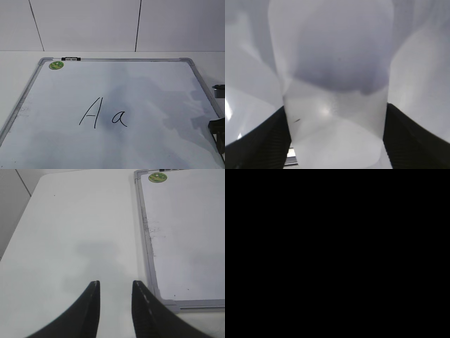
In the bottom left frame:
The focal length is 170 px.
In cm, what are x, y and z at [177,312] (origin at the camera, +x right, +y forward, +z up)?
(10.3, 27.7, -10.2)

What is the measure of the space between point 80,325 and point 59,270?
0.305 meters

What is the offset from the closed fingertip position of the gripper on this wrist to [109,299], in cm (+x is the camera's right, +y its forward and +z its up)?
(-0.8, 18.6, -5.6)

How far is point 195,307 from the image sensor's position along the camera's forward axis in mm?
277

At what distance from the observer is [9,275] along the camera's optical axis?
364mm

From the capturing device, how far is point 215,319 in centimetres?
26.6

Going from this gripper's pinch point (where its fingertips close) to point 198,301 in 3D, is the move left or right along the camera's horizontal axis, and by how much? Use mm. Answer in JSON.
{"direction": "right", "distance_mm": 137}

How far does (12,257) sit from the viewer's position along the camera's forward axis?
39.7 centimetres

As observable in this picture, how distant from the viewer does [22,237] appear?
43.6 cm

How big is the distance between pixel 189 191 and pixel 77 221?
1.016ft

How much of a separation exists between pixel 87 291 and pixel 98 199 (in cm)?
43.3

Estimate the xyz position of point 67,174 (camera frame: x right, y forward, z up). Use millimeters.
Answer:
(-156, 613, 257)

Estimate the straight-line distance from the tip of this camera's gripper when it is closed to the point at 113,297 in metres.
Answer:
0.195

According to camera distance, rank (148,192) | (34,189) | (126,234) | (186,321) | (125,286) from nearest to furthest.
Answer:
1. (186,321)
2. (125,286)
3. (126,234)
4. (148,192)
5. (34,189)

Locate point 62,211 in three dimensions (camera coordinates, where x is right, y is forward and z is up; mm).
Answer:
(-140, 482, 100)

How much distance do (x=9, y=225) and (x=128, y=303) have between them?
43.3 cm

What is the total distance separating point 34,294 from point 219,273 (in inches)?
13.50

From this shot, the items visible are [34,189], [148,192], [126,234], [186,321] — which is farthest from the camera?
[34,189]

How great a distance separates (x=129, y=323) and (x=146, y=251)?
14.8cm

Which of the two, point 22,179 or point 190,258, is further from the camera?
point 22,179

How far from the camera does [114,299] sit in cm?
30.5

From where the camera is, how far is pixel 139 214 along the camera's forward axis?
17.26 inches

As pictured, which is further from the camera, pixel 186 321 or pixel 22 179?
pixel 22 179

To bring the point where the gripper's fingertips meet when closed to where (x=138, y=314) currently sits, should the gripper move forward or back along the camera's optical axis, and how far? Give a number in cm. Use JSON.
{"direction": "back", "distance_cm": 2.5}

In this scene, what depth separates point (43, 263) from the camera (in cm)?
37.5

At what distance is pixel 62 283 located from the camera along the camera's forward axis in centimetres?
33.7

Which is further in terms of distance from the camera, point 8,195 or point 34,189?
point 34,189
